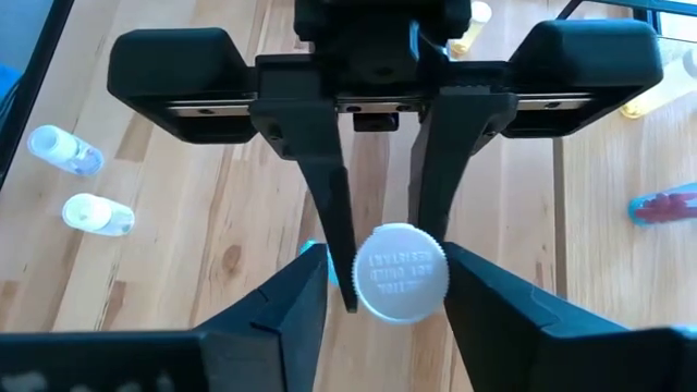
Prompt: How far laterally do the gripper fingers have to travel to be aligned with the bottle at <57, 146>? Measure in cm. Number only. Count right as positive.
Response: -27.5

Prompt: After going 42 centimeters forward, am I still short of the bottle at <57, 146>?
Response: No

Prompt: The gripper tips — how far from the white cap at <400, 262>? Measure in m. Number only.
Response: 0.017

